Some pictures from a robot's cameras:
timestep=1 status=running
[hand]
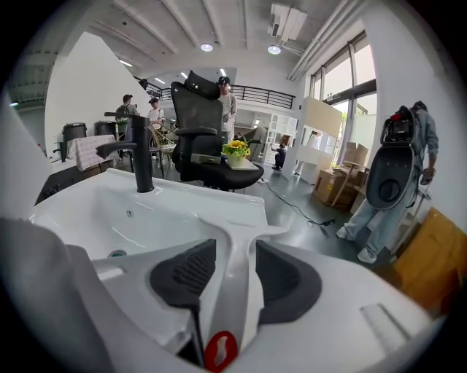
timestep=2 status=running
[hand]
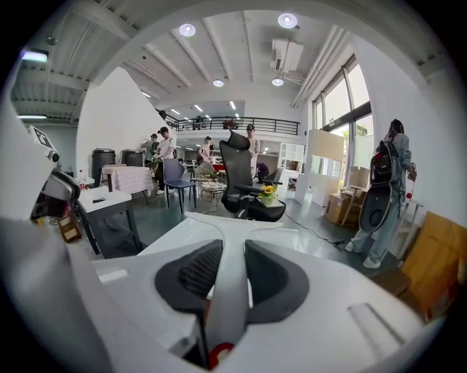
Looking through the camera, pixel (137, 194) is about 195.5 cm away.
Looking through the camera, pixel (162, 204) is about 180.9 cm away.
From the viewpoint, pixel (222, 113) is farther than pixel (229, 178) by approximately 477.8 cm.
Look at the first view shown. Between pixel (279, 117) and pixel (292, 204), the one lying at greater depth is pixel (279, 117).
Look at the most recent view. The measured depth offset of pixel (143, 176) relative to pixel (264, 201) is 49.5 cm.
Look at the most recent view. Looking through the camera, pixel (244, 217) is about 50.6 cm away.
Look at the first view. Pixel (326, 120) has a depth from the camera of 181.5 cm.
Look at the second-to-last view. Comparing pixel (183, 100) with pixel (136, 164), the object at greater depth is pixel (183, 100).
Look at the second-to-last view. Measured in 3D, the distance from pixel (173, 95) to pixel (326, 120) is 288.0 cm.
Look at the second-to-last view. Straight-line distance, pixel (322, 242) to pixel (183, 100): 161.2 cm.
